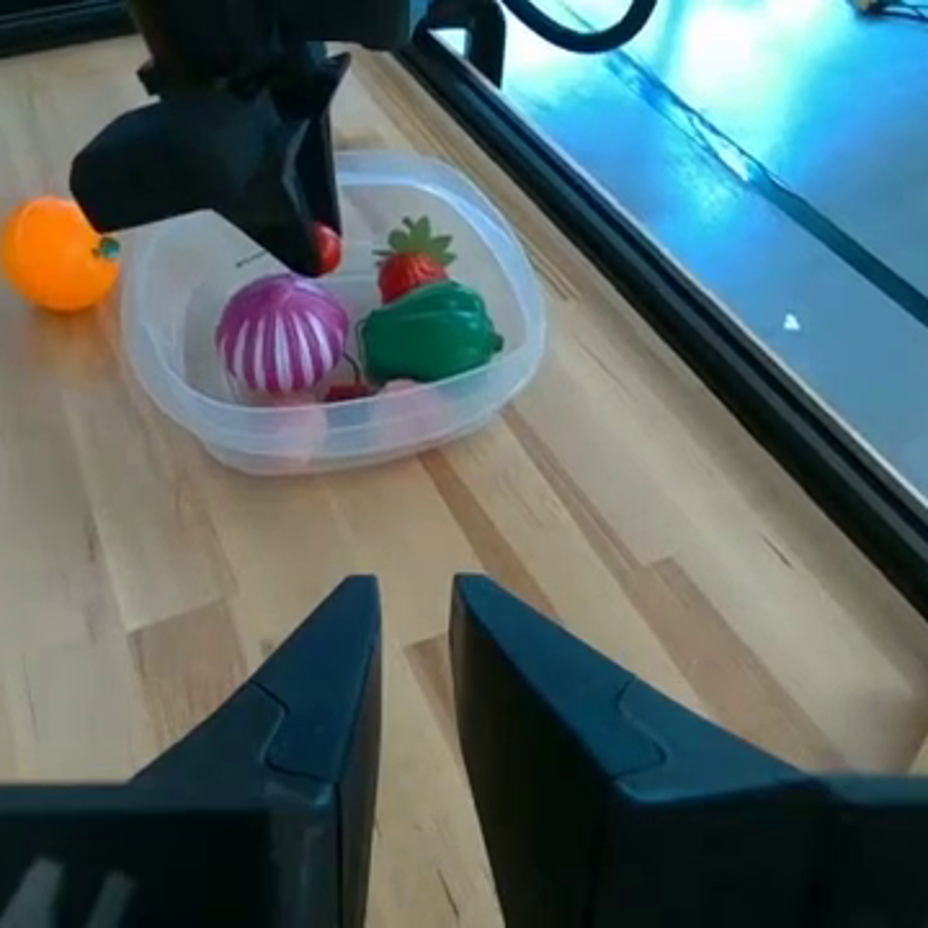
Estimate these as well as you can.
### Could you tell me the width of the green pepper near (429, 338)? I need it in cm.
5.4 centimetres

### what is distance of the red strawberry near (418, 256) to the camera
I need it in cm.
38.2 centimetres

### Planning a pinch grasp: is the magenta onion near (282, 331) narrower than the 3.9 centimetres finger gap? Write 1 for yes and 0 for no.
0

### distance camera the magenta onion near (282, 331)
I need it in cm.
34.8 centimetres

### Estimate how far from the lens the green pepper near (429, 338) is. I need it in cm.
34.6 centimetres

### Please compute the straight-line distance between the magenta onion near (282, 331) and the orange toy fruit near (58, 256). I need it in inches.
4.7 inches

